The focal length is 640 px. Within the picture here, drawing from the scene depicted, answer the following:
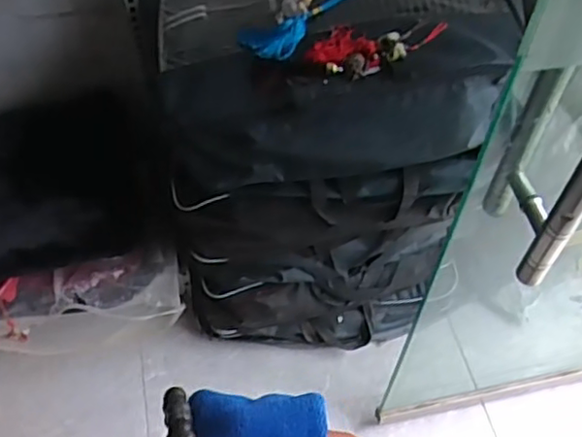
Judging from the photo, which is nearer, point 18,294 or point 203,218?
point 203,218

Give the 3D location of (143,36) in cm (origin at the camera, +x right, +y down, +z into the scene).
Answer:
(-33.9, -41.7, 147.9)

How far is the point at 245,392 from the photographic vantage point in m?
1.655

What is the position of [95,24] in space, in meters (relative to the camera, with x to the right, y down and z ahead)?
(-0.449, -0.445, 1.481)

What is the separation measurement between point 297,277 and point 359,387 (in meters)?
0.350

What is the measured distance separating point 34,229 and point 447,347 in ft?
3.456

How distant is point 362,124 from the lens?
1.120m

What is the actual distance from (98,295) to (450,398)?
0.887 m

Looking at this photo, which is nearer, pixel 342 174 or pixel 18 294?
pixel 342 174

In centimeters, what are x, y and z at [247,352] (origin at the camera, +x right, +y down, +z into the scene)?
(-11.3, 35.1, 166.8)

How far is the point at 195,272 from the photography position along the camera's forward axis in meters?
1.658

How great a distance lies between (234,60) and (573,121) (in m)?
0.682

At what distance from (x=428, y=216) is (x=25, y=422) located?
116.6 centimetres

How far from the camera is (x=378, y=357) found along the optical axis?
163.2 centimetres

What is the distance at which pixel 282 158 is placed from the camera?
45.62 inches

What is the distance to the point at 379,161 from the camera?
3.871ft

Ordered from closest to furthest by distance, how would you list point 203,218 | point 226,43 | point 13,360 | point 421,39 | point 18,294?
point 421,39
point 226,43
point 203,218
point 18,294
point 13,360

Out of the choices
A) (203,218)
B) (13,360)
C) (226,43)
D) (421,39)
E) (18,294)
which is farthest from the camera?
(13,360)

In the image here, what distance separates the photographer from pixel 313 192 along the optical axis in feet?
4.107

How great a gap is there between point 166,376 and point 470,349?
31.22 inches

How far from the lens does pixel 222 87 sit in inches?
43.73

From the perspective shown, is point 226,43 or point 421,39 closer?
point 421,39

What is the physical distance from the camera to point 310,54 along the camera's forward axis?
1.126m
